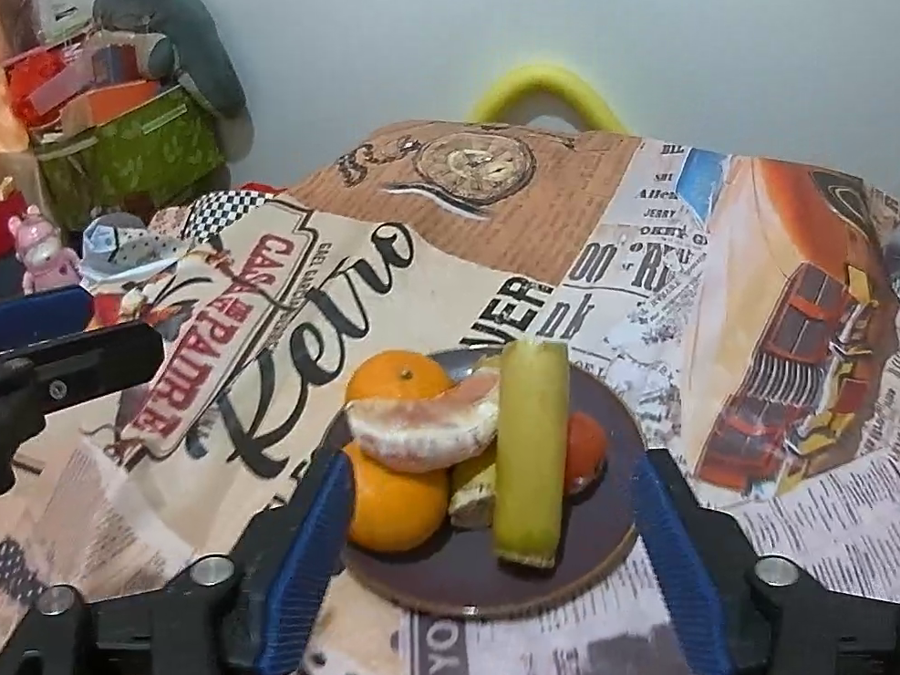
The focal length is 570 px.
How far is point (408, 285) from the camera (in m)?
0.479
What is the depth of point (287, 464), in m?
0.336
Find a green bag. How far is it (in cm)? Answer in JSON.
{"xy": [131, 159], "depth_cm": 123.1}
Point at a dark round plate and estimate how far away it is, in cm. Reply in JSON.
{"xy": [595, 539], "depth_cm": 27.7}
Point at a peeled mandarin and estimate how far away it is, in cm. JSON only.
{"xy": [426, 432], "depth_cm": 26.5}
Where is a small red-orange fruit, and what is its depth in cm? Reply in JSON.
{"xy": [585, 445], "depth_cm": 29.5}
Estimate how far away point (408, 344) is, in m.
0.432
